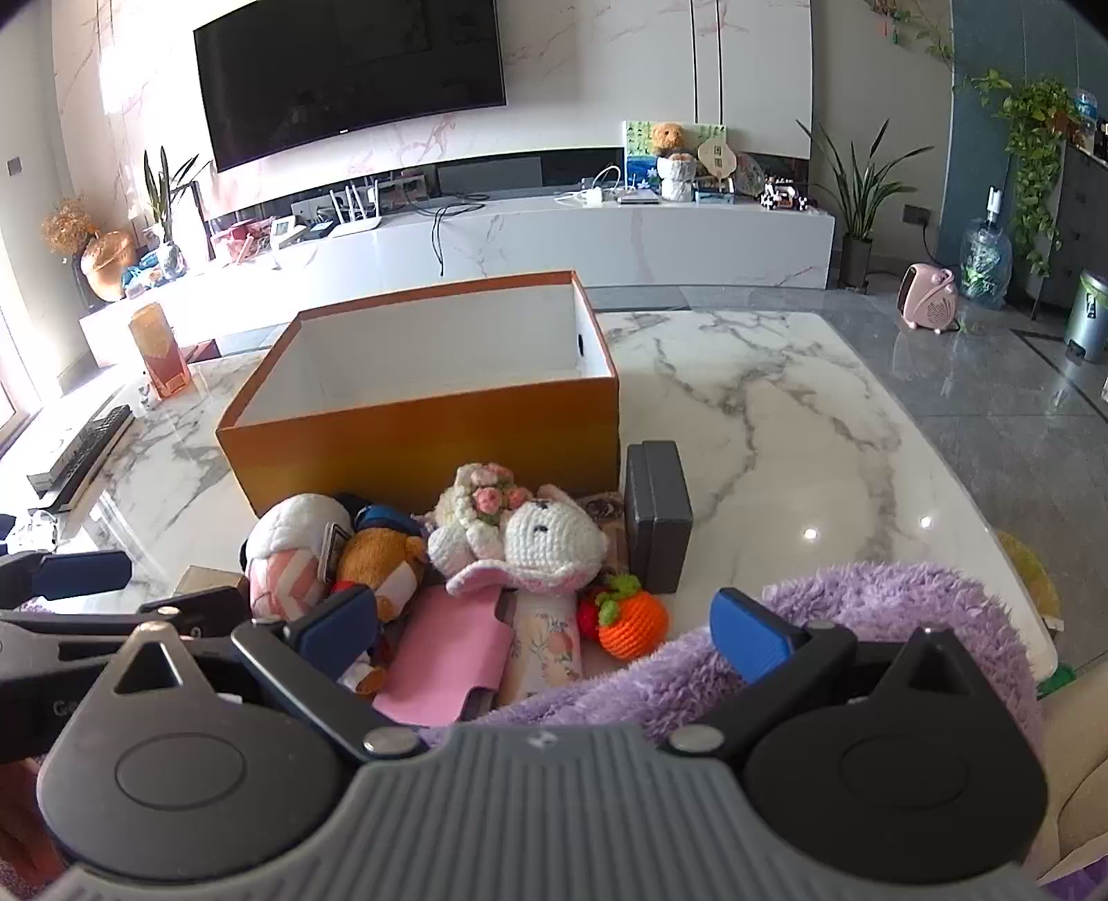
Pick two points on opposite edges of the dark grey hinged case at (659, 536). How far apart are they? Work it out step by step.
Real size ≈ 10.4 cm
Edge pixels: (653, 441), (664, 594)
Size in pixels = √((664 − 653)² + (594 − 441)²) = 153 px
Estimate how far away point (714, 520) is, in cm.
38.9
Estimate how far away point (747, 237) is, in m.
1.675
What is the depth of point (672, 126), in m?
1.566
